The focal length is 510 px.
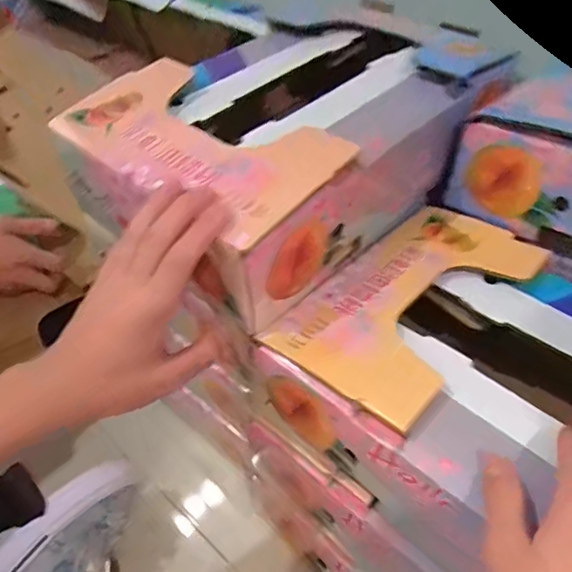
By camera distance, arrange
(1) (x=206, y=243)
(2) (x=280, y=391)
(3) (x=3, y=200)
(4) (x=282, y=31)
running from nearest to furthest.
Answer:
(1) (x=206, y=243), (2) (x=280, y=391), (4) (x=282, y=31), (3) (x=3, y=200)

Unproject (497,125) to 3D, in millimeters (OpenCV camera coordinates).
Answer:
(186, -140, 446)

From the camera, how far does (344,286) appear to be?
16.77 inches

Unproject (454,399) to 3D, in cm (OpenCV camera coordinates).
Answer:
(11.5, 7.7, 34.5)

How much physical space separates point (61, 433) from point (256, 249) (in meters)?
0.30

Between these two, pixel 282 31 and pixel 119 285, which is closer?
pixel 119 285

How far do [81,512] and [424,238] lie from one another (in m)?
0.41

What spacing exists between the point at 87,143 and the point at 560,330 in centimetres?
42.5

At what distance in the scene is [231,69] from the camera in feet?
1.70

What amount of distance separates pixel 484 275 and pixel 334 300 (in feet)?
0.46

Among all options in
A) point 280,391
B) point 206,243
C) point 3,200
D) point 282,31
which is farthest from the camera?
point 3,200

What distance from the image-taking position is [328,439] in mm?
379

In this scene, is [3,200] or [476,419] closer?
[476,419]

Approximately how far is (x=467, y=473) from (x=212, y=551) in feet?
1.16

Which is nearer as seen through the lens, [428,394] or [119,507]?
[428,394]

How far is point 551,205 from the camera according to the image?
1.470 feet

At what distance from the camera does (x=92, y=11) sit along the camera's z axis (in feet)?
5.92

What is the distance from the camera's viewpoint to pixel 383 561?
40.5 cm

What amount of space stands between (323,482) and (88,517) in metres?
0.23

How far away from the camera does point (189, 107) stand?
1.517 ft

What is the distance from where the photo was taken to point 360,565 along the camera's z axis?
1.424 ft

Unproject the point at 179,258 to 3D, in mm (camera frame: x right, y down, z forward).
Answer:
(-70, -18, 335)

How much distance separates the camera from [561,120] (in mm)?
433
